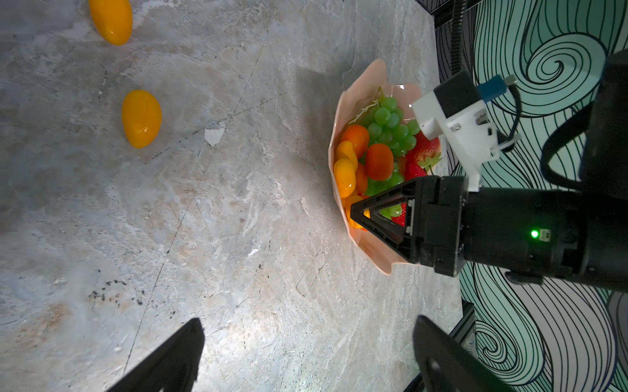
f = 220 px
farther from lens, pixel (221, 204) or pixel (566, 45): Pixel (566, 45).
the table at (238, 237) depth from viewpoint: 22 centimeters.
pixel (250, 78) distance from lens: 23 centimeters.
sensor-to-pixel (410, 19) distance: 46 centimeters.
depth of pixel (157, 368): 7 centimeters.
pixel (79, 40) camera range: 15 centimeters.
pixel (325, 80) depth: 30 centimeters.
